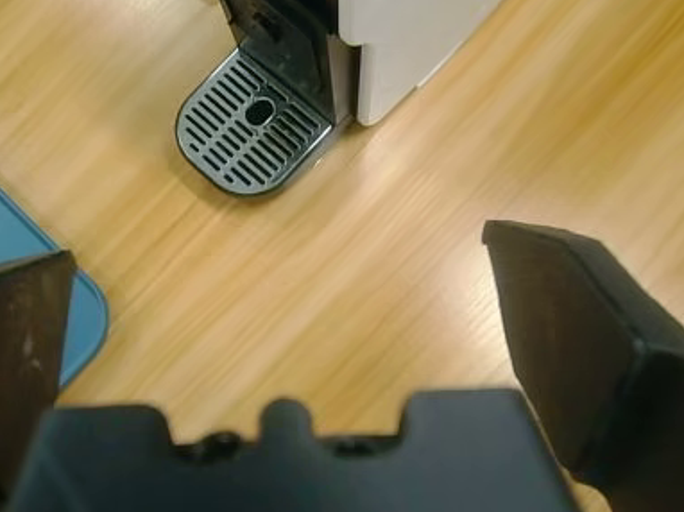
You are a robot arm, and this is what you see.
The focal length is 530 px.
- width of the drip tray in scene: 8.1 cm.
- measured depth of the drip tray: 32.3 cm.
